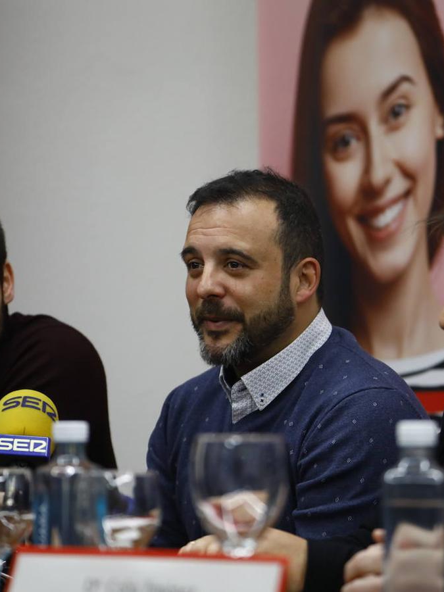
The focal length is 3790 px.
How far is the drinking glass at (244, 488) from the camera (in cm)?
347.5
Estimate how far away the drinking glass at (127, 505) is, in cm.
356.2
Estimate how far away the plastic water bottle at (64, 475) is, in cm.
357.9
